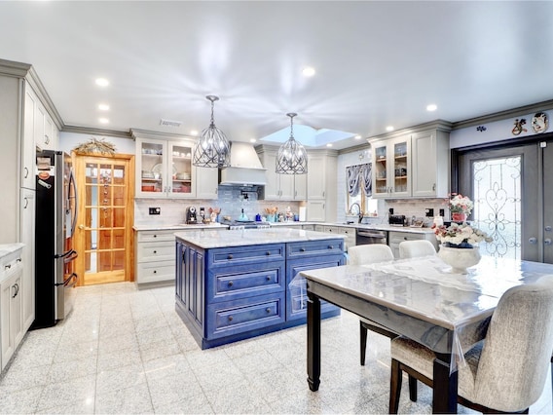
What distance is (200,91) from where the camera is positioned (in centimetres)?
327

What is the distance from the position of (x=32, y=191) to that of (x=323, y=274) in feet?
9.61

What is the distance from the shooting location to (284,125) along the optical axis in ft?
15.2

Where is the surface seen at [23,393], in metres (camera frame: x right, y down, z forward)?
(-1.68, 1.23, 2.04)

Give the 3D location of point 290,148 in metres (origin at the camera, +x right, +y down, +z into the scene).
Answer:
(0.18, -0.74, 3.82)

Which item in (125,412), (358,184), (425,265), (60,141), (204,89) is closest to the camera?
(125,412)

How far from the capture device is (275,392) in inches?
80.1

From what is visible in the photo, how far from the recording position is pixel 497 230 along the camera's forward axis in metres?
4.07

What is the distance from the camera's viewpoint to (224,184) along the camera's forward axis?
582 centimetres

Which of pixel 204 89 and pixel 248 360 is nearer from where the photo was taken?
pixel 248 360

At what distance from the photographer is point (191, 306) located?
3026 mm

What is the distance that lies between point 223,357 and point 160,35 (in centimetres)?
255

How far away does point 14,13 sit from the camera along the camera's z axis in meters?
2.01

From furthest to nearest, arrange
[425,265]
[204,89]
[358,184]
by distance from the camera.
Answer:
1. [358,184]
2. [204,89]
3. [425,265]

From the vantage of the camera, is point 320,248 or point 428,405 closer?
point 428,405

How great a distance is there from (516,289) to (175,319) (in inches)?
123

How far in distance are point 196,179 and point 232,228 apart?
1.10m

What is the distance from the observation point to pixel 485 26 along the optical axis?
2.11 m

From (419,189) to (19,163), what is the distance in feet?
15.8

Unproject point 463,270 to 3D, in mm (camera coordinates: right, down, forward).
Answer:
(1297, 435, 2097)

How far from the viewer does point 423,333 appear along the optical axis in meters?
1.30

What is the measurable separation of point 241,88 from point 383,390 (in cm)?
294

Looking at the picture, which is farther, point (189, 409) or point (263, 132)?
point (263, 132)
